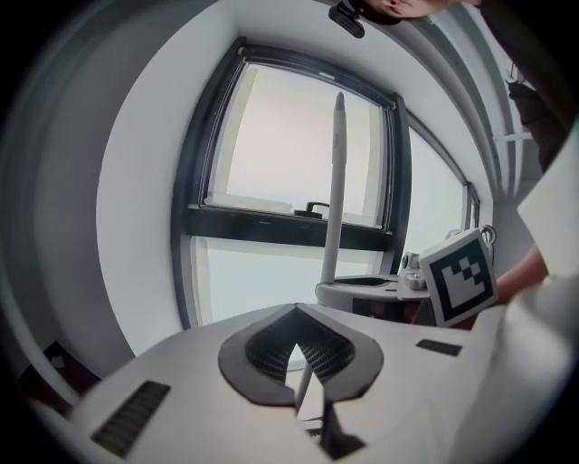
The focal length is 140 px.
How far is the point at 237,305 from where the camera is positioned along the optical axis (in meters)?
0.533

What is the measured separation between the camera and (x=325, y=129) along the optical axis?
50.9 cm

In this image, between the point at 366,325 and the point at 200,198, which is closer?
the point at 366,325

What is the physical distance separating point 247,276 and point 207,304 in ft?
0.749

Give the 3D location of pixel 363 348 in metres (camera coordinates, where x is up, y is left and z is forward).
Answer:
(-0.051, -0.032, 0.047)

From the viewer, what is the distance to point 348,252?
1.986 ft

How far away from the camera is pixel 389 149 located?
1.758 ft

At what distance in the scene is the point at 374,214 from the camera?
63.2cm

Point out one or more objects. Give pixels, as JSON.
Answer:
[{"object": "handle", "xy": [336, 182]}]

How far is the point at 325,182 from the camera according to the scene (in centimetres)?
54.9

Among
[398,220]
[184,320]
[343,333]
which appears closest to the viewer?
[343,333]

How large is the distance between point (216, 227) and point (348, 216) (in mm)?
547

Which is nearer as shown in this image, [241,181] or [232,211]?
[232,211]

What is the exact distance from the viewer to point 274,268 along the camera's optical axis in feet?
1.779

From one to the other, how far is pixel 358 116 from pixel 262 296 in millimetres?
997

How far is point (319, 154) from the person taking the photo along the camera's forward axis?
52.4 cm

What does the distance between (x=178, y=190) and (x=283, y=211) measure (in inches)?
14.39

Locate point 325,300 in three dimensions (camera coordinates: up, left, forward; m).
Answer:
(-0.084, -0.043, 0.164)
